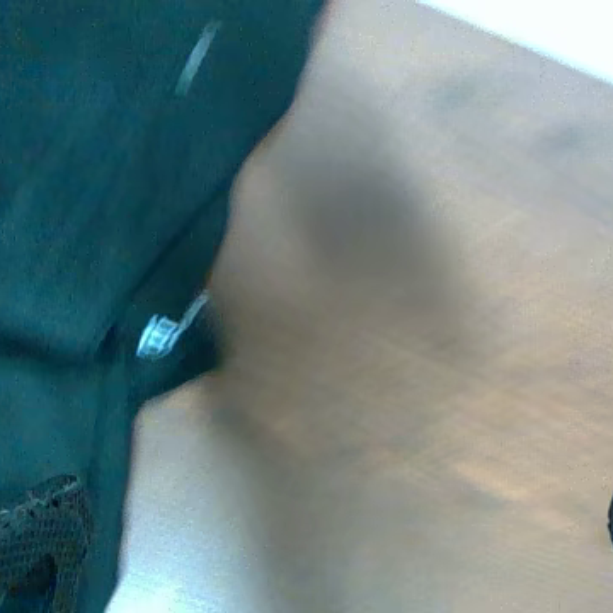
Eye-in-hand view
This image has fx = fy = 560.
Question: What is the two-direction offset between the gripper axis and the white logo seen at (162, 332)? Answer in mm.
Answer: 94 left / 59 down

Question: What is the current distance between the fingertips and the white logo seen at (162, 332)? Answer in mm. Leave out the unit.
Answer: 201

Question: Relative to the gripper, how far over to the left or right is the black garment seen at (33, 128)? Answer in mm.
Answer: 161 left

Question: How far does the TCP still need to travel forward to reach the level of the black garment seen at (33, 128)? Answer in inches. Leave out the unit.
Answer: 8.5

